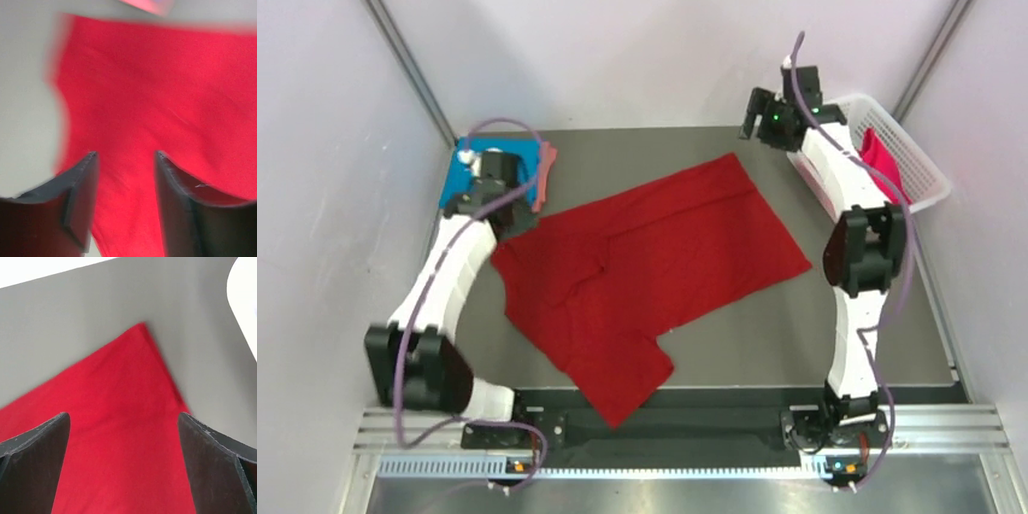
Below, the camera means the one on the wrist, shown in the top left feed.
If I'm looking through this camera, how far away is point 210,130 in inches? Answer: 12.0 in
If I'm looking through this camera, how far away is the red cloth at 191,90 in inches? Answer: 11.7 in
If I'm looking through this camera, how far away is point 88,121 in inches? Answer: 11.9 in
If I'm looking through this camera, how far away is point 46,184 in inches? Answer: 3.4 in
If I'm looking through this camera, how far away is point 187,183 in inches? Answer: 3.4 in
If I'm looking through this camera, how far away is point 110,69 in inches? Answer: 11.3 in
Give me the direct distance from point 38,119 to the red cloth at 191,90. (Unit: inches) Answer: 8.9 in
